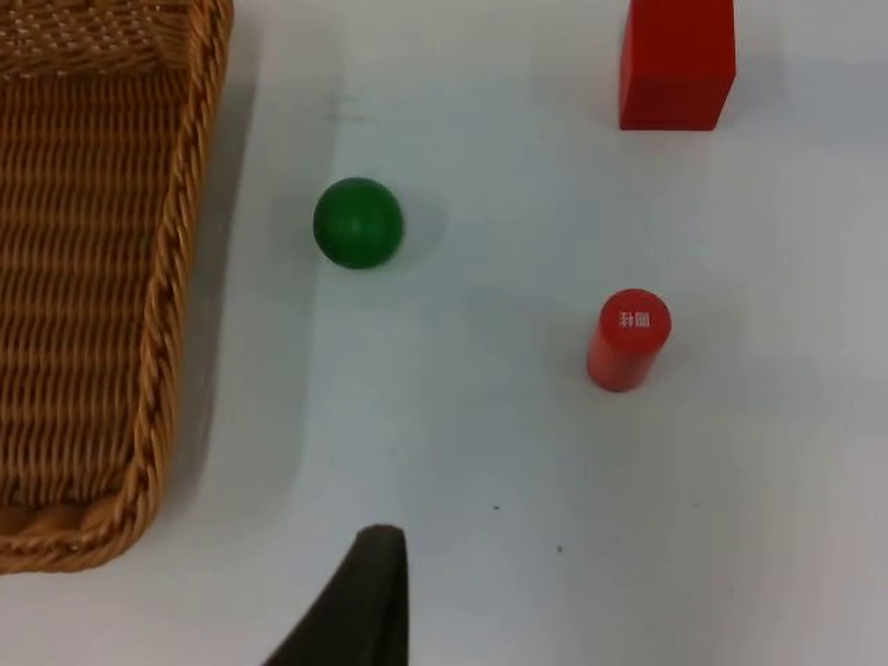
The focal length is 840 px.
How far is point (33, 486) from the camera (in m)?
0.39
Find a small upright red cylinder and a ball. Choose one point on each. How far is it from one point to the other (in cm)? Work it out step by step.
Small upright red cylinder: pixel (626, 342), depth ≈ 33.9 cm
Ball: pixel (358, 221), depth ≈ 39.6 cm
Gap across the image ≈ 12.7 cm
Depth gap = 39.6 - 33.9 = 5.7 cm
Straight-line distance = √(gap across the image² + depth gap²) = √(12.7² + 5.7²) = 13.9 cm
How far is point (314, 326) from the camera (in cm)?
41.8
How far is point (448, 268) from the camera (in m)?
0.42
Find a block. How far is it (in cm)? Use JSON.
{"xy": [675, 64], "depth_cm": 39.4}
